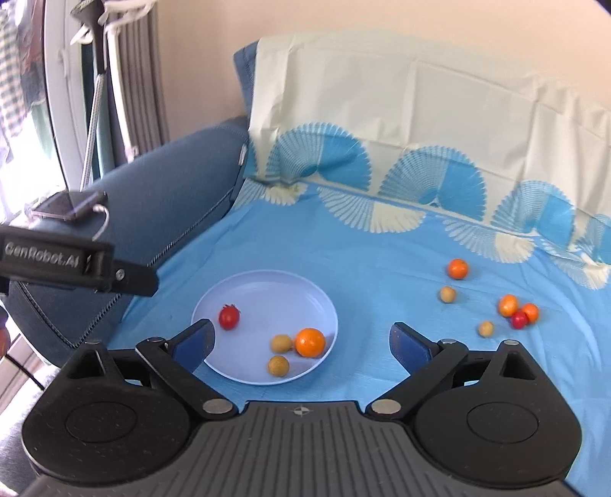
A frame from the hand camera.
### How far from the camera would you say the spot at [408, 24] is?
~51.6 centimeters.

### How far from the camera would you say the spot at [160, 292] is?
~42.1 centimeters.

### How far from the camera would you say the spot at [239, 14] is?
~63.1 centimeters.

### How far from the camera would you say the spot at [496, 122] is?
~49.3 centimeters.

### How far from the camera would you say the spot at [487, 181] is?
~55.8 centimeters.

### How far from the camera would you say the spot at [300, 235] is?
~55.2 centimeters.

